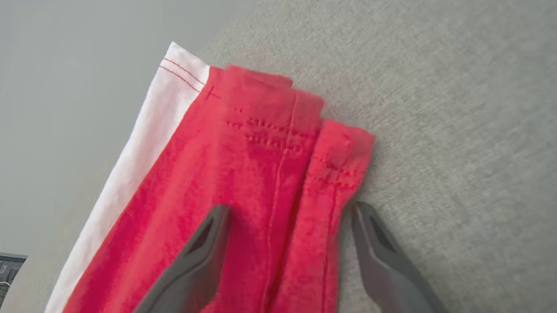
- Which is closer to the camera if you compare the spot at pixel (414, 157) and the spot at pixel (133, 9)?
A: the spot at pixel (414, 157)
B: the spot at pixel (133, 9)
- A
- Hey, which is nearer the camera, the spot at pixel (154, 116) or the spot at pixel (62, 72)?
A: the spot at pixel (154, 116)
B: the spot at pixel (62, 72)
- A
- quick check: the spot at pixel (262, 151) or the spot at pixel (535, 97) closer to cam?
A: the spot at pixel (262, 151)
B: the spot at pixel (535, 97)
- B
